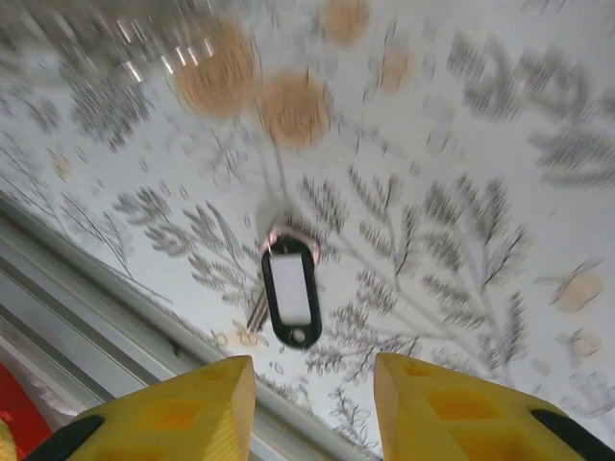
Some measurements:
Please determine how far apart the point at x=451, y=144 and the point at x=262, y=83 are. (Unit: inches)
Best guess: 3.0 inches.

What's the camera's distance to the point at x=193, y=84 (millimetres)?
About 162 millimetres from the camera.

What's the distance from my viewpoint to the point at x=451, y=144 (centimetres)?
Roughly 13.1 centimetres from the viewpoint.

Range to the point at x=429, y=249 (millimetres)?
Maybe 139 millimetres.

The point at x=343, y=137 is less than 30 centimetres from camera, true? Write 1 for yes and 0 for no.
1

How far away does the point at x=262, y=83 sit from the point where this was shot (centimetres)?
I'd say 15.1 centimetres.

